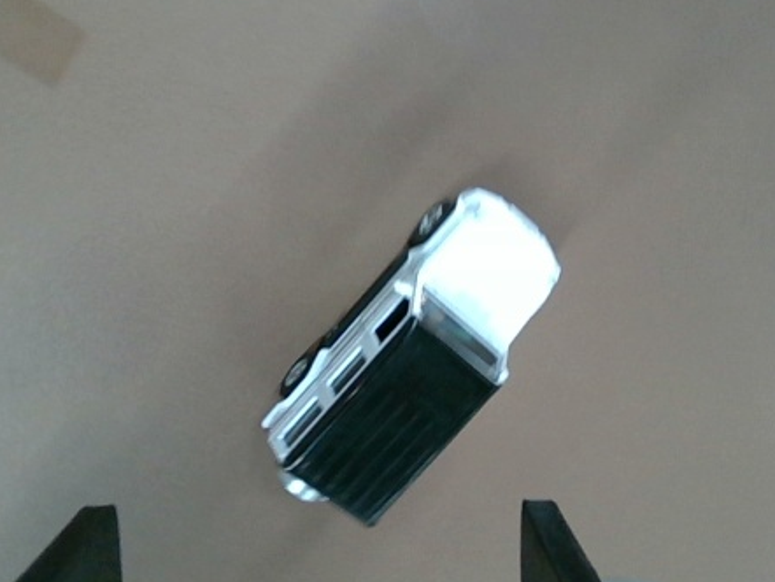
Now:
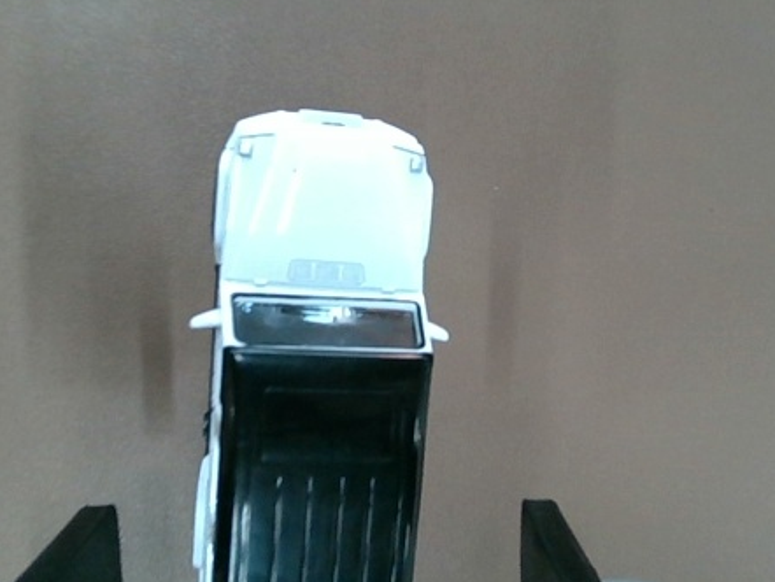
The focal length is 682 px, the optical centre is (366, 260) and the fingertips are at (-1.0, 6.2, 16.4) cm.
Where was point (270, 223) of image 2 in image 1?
[461, 262]
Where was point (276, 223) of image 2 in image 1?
[463, 264]
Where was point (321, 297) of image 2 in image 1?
[463, 321]
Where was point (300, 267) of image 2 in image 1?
[462, 297]
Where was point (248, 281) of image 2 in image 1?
[434, 284]
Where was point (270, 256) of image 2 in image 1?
[452, 280]
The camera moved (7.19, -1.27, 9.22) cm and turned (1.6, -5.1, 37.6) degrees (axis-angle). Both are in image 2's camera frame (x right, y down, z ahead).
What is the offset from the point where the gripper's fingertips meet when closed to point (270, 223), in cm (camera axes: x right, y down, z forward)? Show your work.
Match in image 1: (461, 262)
Lens distortion: small
Without the rotation = (461, 262) rotated by (-1.6, 5.1, -37.6) degrees = (507, 201)
Parallax in x = 507 - 270 = 237 px
Pixels from centre = 507 - 366 = 141 px
Depth = (focal length * move right - pixels from centre * move ahead) / parallax = (682 * 7.19 - 141 * 9.22) / 237 = (4903.58 - 1300.02) / 237 = 3603.56 / 237 = 15.2 cm
Right of the camera = (x - centre x) * depth / focal length = (270 - 366) * 15.2 / 682 = -2.1 cm
Down from the camera = (y - centre y) * depth / focal length = (223 - 260) * 15.2 / 682 = -0.8 cm
Offset = (right, down, depth) - fingertips = (-2.1, -0.8, 15.2) - (-1.0, 6.2, 16.4) = (-1.1, -7.0, -1.2) cm
Would the fingertips close on that exact spot? no
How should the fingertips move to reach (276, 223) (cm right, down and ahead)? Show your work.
Match in image 1: (463, 264)
Lens distortion: small
Without the rotation = (463, 264) rotated by (-1.6, 5.1, -37.6) degrees = (509, 202)
Parallax in x = 509 - 276 = 233 px
Pixels from centre = 509 - 366 = 143 px
Depth = (focal length * move right - pixels from centre * move ahead) / parallax = (682 * 7.19 - 143 * 9.22) / 233 = (4903.58 - 1318.46) / 233 = 3585.12 / 233 = 15.4 cm
Right of the camera = (x - centre x) * depth / focal length = (276 - 366) * 15.4 / 682 = -2.0 cm
Down from the camera = (y - centre y) * depth / focal length = (223 - 260) * 15.4 / 682 = -0.8 cm
Offset = (right, down, depth) - fingertips = (-2.0, -0.8, 15.4) - (-1.0, 6.2, 16.4) = (-1.0, -7.0, -1.0) cm
Would the fingertips close on that exact spot? no
